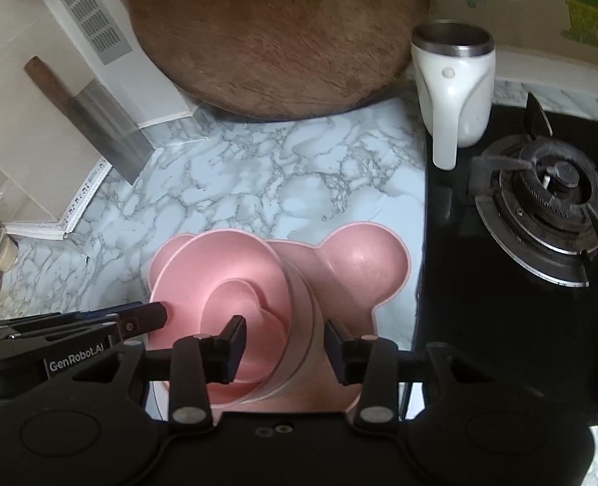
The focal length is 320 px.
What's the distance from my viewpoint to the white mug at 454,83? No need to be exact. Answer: Its depth is about 9 inches.
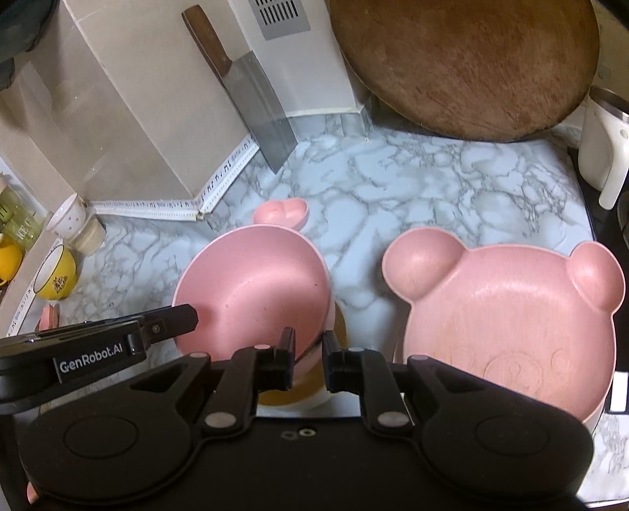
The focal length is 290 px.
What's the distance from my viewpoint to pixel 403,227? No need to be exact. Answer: Its depth is about 13 inches.
